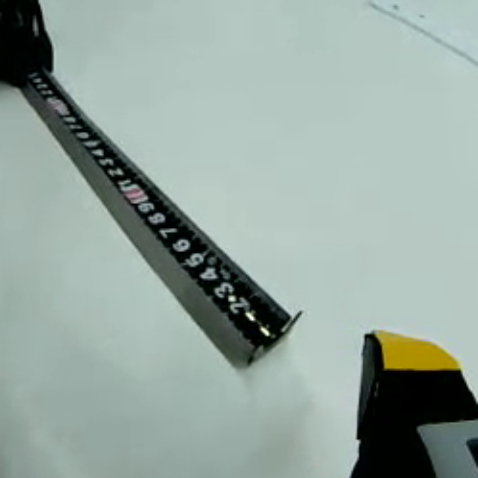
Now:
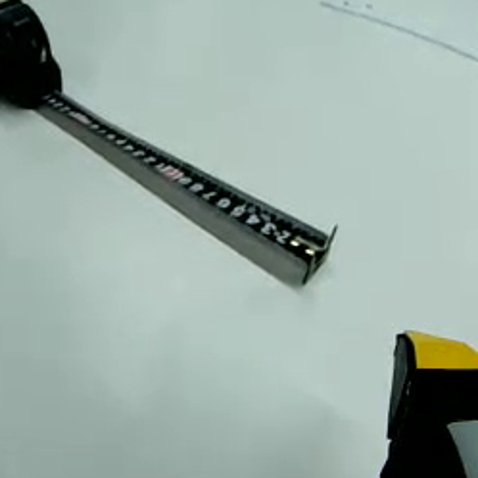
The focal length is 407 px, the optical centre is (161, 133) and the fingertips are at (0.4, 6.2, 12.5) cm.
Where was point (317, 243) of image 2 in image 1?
[275, 322]
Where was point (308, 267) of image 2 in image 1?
[255, 351]
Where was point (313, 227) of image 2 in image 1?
[276, 302]
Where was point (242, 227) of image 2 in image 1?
[194, 283]
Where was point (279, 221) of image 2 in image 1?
[238, 284]
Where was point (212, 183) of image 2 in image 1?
[176, 216]
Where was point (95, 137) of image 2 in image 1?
[68, 132]
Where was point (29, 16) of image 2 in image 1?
out of view
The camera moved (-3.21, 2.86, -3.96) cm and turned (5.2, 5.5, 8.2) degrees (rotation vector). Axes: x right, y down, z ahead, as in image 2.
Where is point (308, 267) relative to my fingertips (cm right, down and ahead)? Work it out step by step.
Same point in image 1: (255, 351)
Lens distortion: too large to triangulate
Estimated depth ≈ 17.2 cm
Right of the camera ≈ 6.7 cm
Down from the camera ≈ 6.2 cm
Offset = (right, down, depth) - fingertips = (6.7, 6.2, 17.2) - (0.4, 6.2, 12.5) = (6.3, 0.0, 4.7) cm
If I closed now, would that point be between the fingertips? no
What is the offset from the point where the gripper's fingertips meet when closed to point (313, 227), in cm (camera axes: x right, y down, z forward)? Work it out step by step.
Same point in image 1: (276, 302)
Lens distortion: significant, but it mostly cancels in the depth
With the camera's turn undone = (276, 302) rotated by (-5.2, -5.5, -8.2) degrees = (264, 326)
Shift in y = 326 - 227 = 99 px
Pixels from centre = 326 - 133 = 193 px
Depth = (focal length · move down - pixels from centre · move ahead) / shift = (407 · 2.86 - 193 · (-3.96)) / 99 = (1164.02 - (-764.28)) / 99 = 1928.3 / 99 = 19.5 cm
Right of the camera ≈ 7.8 cm
Down from the camera ≈ 4.8 cm
Offset = (right, down, depth) - fingertips = (7.8, 4.8, 19.5) - (0.4, 6.2, 12.5) = (7.4, -1.4, 7.0) cm
If I closed now, would that point be between the fingertips? no
